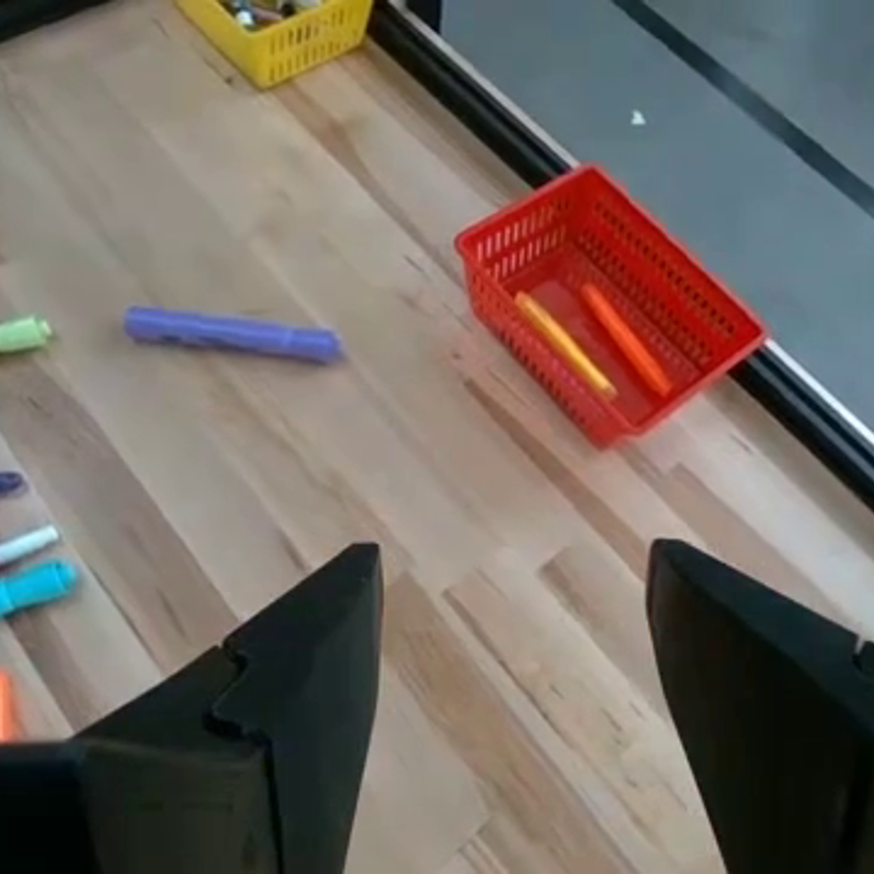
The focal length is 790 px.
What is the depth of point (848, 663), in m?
0.070
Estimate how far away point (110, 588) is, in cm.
39.5
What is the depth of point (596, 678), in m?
0.404
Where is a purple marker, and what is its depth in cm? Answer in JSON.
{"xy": [156, 326], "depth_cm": 44.6}
